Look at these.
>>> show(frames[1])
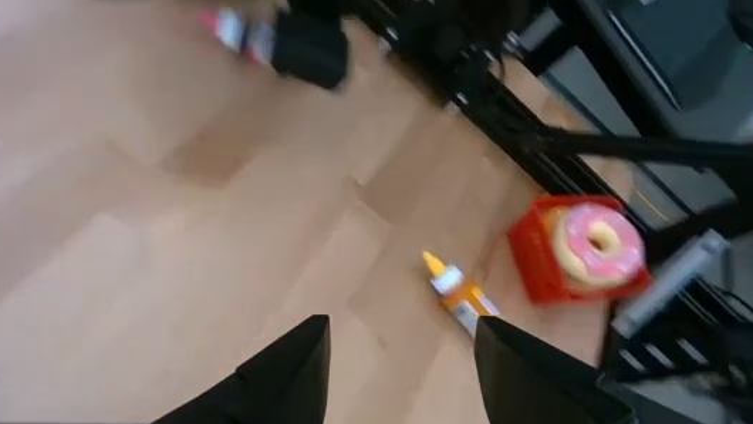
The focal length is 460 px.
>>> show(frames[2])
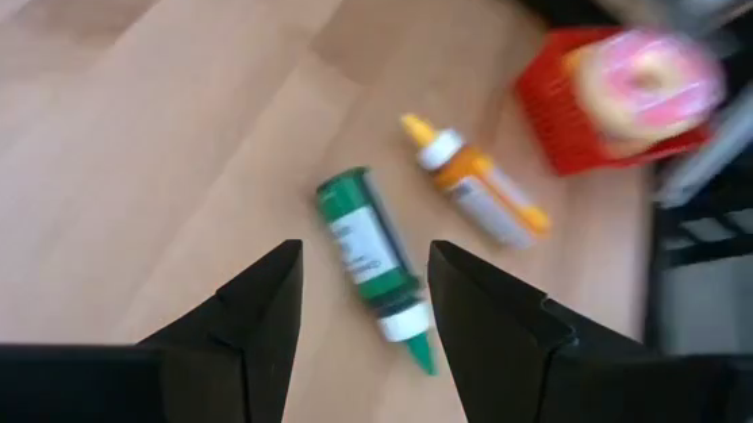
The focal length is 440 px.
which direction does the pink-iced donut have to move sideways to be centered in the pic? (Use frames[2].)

left

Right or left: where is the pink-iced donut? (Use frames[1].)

right

